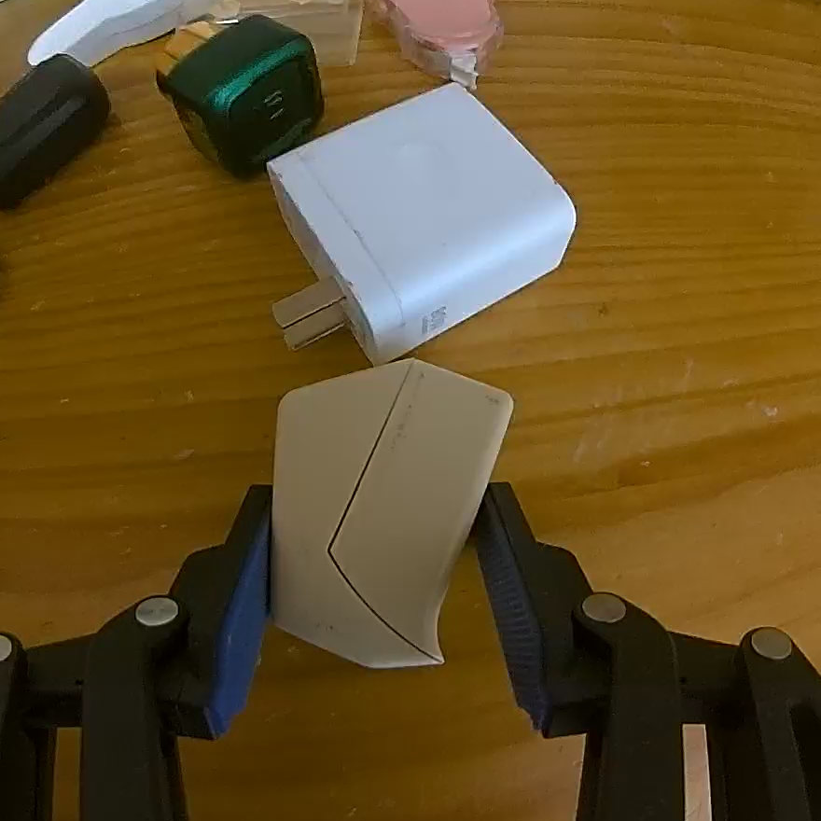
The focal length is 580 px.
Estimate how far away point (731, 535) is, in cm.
11.8
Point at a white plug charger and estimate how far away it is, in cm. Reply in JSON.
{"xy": [428, 218], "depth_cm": 12.0}
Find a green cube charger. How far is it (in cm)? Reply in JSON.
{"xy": [246, 92], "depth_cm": 13.7}
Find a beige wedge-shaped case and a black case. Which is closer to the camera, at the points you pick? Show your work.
Beige wedge-shaped case: pixel (382, 486), depth ≈ 10.1 cm
Black case: pixel (32, 146), depth ≈ 15.6 cm
Compare the depths: 10.1 < 15.6
Closer: beige wedge-shaped case
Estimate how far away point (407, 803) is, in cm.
9.8
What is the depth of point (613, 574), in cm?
11.7
